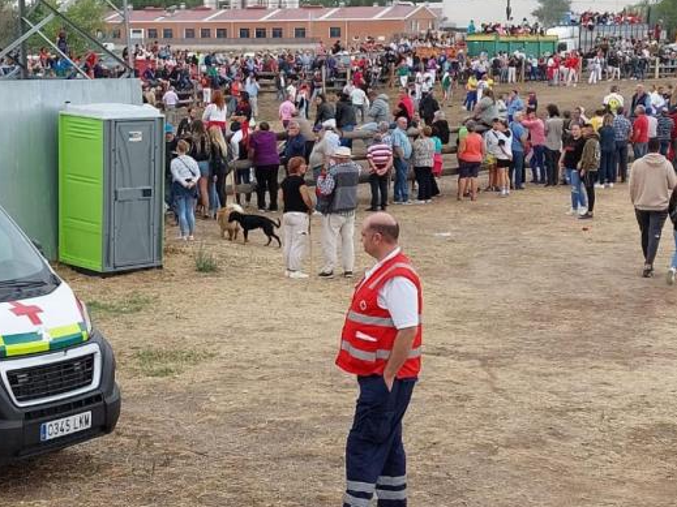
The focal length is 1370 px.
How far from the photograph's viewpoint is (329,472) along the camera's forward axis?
9134mm

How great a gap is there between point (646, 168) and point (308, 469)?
9904 mm

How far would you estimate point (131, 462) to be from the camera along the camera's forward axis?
30.4ft

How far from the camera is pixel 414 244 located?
21394 millimetres

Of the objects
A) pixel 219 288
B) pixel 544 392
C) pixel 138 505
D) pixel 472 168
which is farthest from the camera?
pixel 472 168

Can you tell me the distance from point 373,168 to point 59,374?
15857mm

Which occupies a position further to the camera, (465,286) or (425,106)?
(425,106)

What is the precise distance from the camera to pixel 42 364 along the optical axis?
8.25 m

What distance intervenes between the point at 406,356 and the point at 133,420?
3.78m

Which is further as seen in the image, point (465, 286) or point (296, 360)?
point (465, 286)

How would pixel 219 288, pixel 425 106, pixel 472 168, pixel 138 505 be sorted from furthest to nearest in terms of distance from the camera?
pixel 425 106 > pixel 472 168 > pixel 219 288 > pixel 138 505

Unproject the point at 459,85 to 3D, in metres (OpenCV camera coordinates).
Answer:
(4.63, -6.46, 53.35)

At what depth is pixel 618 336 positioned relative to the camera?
47.7ft

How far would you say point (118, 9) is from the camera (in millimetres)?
19737

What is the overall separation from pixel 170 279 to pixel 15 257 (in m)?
8.27

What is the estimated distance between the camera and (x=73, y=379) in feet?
27.9

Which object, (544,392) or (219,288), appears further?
(219,288)

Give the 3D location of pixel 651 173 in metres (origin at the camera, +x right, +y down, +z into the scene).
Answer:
(3.96, -1.01, 17.86)

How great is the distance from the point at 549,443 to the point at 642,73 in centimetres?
5120

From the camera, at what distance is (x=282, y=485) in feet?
28.8

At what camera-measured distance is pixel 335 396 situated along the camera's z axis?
11383mm

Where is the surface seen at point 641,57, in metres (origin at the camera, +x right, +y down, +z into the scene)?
(12.68, -8.23, 59.13)

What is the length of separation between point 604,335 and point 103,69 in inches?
897
